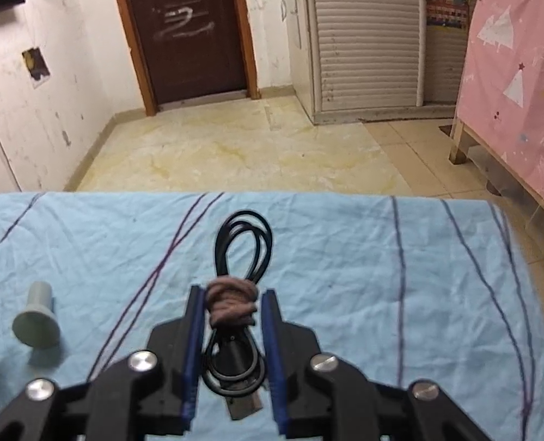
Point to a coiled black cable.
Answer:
(245,237)

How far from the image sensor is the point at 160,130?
220.8cm

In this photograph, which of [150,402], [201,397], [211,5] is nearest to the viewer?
[150,402]

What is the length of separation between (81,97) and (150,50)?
66.0 centimetres

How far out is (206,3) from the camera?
2.050 m

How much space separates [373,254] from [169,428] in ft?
0.599

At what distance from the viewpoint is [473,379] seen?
0.148 meters

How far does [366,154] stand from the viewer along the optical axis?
5.735ft

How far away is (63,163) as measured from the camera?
1633mm

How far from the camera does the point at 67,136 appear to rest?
1682mm

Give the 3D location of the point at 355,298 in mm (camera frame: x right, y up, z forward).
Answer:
(52, -48, 199)

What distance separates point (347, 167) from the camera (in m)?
1.671

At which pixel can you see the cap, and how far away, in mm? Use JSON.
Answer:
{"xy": [38, 321], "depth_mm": 166}

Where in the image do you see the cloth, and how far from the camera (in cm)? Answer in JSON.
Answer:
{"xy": [389, 313], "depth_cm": 18.8}

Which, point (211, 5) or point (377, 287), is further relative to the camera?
point (211, 5)

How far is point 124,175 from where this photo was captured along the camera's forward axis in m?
1.804

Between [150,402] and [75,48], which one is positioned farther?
[75,48]

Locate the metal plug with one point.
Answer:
(245, 407)

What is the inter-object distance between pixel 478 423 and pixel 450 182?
5.329 feet

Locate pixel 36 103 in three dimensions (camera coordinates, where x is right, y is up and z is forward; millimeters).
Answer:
(-1205, 624, 1349)

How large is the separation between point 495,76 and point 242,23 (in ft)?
5.628
